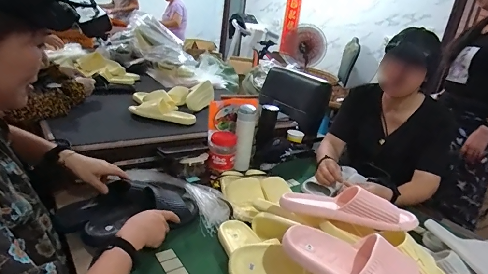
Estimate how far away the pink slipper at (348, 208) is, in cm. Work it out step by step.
Opposite edges: (283, 194), (419, 221)
Actual size parallel to the image plane: about 28.6 cm
Apparent size = sqrt((419 - 283)^2 + (221 - 194)^2) = 139 px
Focal length: about 320 px
Distance from the camera = focal length * actual size / apparent size = 320 * 28.6 / 139 = 65.8 cm
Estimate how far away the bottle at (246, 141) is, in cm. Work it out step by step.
Opposite edges: (248, 104), (241, 171)
Actual size parallel to the image plane: about 23.2 cm
Apparent size = sqrt((248 - 241)^2 + (171 - 104)^2) = 67 px
Distance from the camera = focal length * actual size / apparent size = 320 * 23.2 / 67 = 110.8 cm
